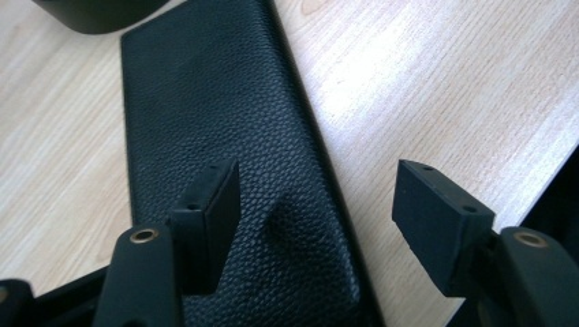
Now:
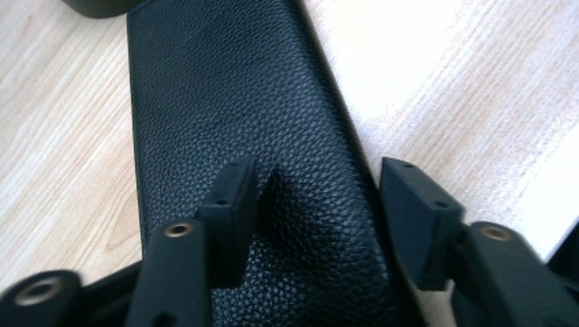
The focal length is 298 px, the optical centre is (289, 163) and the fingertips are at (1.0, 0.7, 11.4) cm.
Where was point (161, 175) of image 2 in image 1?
[153, 193]
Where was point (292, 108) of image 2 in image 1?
[274, 136]
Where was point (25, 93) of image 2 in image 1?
[11, 103]
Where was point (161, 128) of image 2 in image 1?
[153, 149]
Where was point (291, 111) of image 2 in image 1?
[273, 139]
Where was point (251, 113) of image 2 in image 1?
[237, 139]
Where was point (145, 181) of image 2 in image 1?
[137, 198]
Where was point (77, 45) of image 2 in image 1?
[66, 59]
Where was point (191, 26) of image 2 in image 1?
[183, 54]
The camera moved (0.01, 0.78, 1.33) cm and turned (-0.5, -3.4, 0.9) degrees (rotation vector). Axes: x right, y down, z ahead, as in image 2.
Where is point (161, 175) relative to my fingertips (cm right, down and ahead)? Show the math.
Match in image 1: (153, 193)
Lens distortion: small
Corrected for the turn = (153, 193) rotated by (0.5, 3.4, -0.9) degrees = (174, 192)
Shift in y = 192 - 175 = 17 px
Pixels from centre = 192 - 163 = 29 px
Depth = (focal length × move down - pixels from centre × move ahead) / shift = (298 × 0.78 - 29 × 1.33) / 17 = (232.44 - 38.57) / 17 = 193.87 / 17 = 11.4 cm
Right of the camera = (x - centre x) × depth / focal length = (161 - 289) × 11.4 / 298 = -4.9 cm
Down from the camera = (y - centre y) × depth / focal length = (175 - 163) × 11.4 / 298 = 0.5 cm
From the fingertips = (right, down, depth) - fingertips = (-4.9, 0.5, 11.4) - (1.0, 0.7, 11.4) = (-5.9, -0.2, 0.0) cm
Between the fingers? no
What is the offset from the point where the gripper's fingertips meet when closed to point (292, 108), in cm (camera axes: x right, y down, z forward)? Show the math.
Match in image 1: (274, 136)
Lens distortion: small
Corrected for the turn = (274, 136) rotated by (0.5, 3.4, -0.9) degrees = (291, 134)
Shift in y = 134 - 108 = 26 px
Pixels from centre = 134 - 163 = -29 px
Depth = (focal length × move down - pixels from centre × move ahead) / shift = (298 × 0.78 - (-29) × 1.33) / 26 = (232.44 - (-38.57)) / 26 = 271.01 / 26 = 10.4 cm
Right of the camera = (x - centre x) × depth / focal length = (292 - 289) × 10.4 / 298 = 0.1 cm
Down from the camera = (y - centre y) × depth / focal length = (108 - 163) × 10.4 / 298 = -1.9 cm
From the fingertips = (right, down, depth) - fingertips = (0.1, -1.9, 10.4) - (1.0, 0.7, 11.4) = (-0.9, -2.6, -1.0) cm
Between the fingers? no
